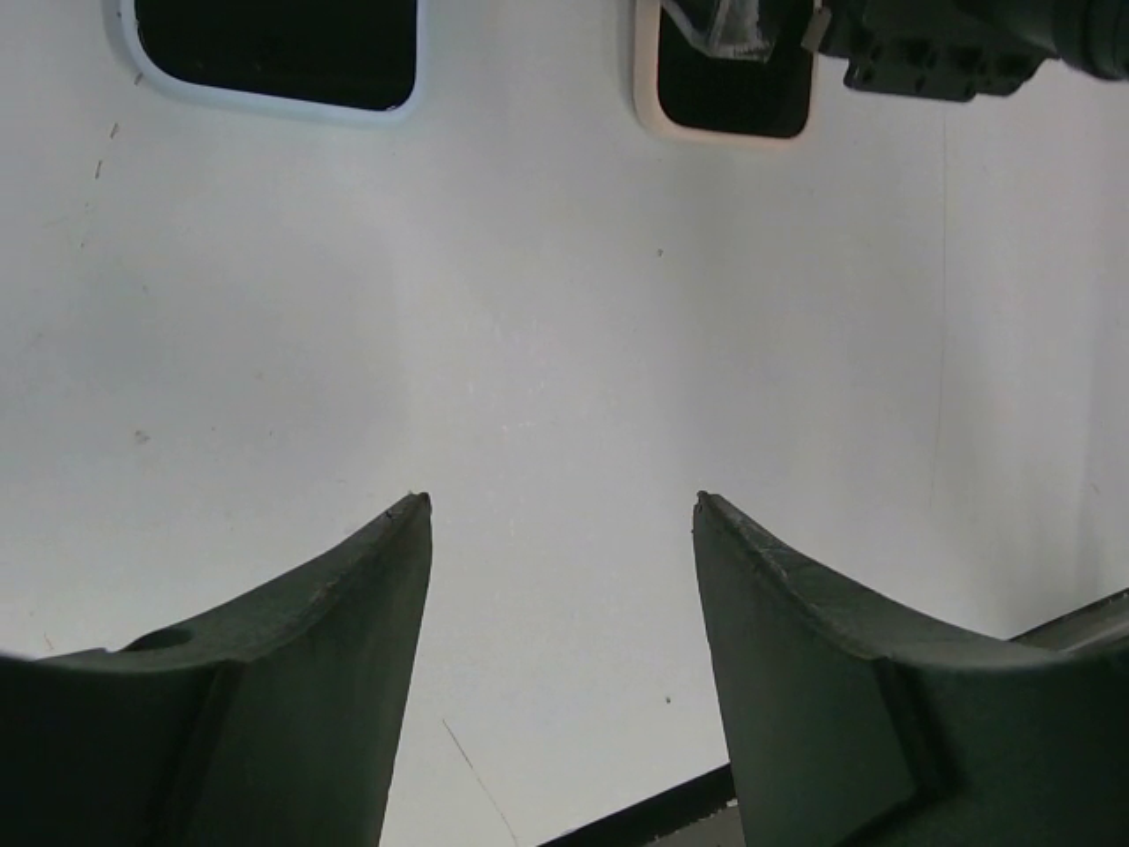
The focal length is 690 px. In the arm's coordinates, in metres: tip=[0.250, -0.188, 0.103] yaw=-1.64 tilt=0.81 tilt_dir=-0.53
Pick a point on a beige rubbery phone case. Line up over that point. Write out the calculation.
Beige rubbery phone case: at (644, 74)
Spot straight below the gripper: (443, 430)
Gap right in the picture ≈ 0.075 m
Gap up in the picture ≈ 0.119 m
Picture right, in the arm's axes = (cos(yaw), sin(yaw)) = (cos(-1.64), sin(-1.64)) = (-0.069, -0.998)
Picture up, in the arm's axes = (-sin(yaw), cos(yaw)) = (0.998, -0.069)
Move = gap right × picture right + gap up × picture up = 0.075 × (-0.069, -0.998) + 0.119 × (0.998, -0.069) = (0.114, -0.083) m
New position = tip + move = (0.250, -0.188) + (0.114, -0.083) = (0.364, -0.271) m
Length of the move = √(0.114² + (-0.083)²) = 0.141 m
Lined up before moving (within 0.02 m)? 0.141 ≥ 0.02, so no
